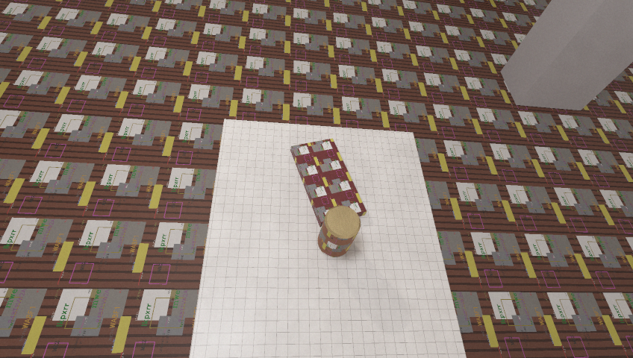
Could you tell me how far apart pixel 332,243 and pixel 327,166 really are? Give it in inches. 9 inches
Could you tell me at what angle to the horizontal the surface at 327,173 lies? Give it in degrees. 0°
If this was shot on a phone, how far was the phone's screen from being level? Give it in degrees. 34°
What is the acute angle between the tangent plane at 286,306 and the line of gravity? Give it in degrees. 90°
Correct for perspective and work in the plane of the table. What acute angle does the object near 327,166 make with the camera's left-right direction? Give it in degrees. 70°
